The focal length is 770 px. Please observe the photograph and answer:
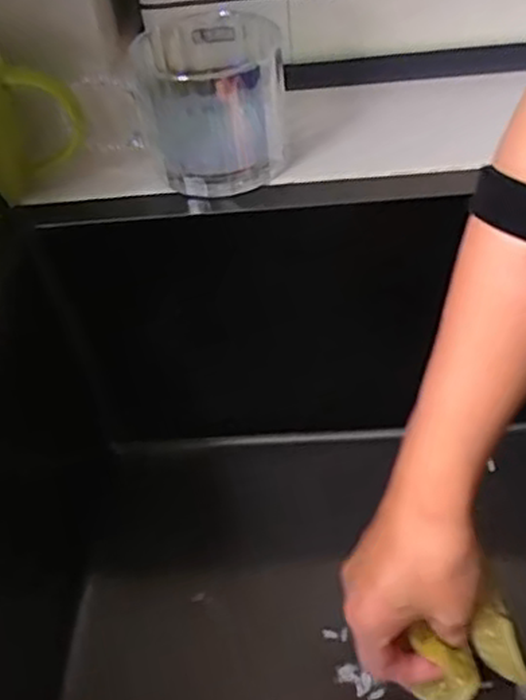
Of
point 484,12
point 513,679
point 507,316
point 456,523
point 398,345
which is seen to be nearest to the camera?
point 507,316

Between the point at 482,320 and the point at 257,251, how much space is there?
0.835 feet

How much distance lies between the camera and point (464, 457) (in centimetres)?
34.4

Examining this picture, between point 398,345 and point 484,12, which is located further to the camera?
point 398,345

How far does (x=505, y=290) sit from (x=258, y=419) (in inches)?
11.74

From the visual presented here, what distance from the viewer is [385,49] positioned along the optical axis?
21.09 inches

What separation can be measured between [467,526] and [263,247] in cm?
26.5

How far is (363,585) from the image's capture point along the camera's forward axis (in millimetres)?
396

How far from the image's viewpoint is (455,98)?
1.747ft

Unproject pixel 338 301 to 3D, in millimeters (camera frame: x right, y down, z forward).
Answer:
(56, -37, 570)

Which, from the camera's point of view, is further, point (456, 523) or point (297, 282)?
point (297, 282)

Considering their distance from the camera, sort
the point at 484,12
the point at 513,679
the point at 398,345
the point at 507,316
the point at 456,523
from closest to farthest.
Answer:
1. the point at 507,316
2. the point at 456,523
3. the point at 513,679
4. the point at 484,12
5. the point at 398,345

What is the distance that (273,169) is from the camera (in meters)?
0.47

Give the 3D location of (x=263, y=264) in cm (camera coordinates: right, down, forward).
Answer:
(0.0, -6.4, 55.7)

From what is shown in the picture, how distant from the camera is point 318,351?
58.0 cm

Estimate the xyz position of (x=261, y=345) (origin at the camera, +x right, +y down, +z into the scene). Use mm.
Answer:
(-1, -4, 578)

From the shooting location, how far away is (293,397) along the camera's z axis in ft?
1.92

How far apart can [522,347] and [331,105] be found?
286mm

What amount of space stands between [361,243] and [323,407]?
0.13 m

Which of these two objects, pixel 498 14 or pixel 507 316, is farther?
pixel 498 14

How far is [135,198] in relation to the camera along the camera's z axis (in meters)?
0.47

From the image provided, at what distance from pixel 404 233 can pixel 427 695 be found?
300 millimetres

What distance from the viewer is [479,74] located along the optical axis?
0.53m
